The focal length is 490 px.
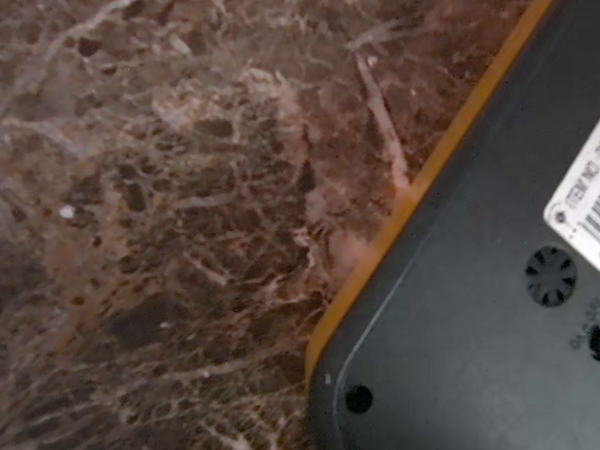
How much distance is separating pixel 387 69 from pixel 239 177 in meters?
0.04

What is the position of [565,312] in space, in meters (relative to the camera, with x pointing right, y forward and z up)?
(0.057, 0.094, -0.017)

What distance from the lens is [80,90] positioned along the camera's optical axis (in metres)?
0.13

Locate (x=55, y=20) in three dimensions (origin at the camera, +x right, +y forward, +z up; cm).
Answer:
(-4.8, 12.8, 3.9)

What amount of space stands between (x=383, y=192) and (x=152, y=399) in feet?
0.23

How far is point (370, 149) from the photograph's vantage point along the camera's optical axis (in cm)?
12.7

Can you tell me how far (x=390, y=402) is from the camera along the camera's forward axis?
3.63 inches

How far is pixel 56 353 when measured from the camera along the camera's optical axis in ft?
0.40

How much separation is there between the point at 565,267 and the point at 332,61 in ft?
0.24

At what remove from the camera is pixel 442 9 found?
0.13 meters

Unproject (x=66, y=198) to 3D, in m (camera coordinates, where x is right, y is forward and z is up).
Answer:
(-0.046, 0.125, 0.004)

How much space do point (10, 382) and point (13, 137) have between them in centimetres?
4.8

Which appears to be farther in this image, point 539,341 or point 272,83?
point 272,83

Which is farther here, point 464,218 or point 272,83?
point 272,83

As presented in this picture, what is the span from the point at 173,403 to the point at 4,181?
5.5cm

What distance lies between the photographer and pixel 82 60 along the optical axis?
128mm

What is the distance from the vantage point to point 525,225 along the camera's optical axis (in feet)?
0.32

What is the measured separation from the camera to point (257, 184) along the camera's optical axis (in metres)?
0.13

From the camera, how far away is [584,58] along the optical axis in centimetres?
9.8

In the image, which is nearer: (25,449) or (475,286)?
(475,286)
